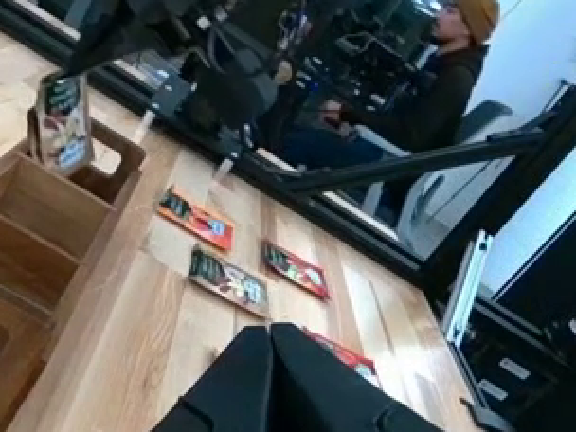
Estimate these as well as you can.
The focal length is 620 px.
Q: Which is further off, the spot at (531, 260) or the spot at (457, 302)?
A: the spot at (531, 260)
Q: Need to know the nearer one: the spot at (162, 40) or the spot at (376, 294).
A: the spot at (162, 40)
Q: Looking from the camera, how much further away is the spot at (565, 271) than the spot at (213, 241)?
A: 230.5 centimetres
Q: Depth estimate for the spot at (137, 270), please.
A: 43.6 centimetres
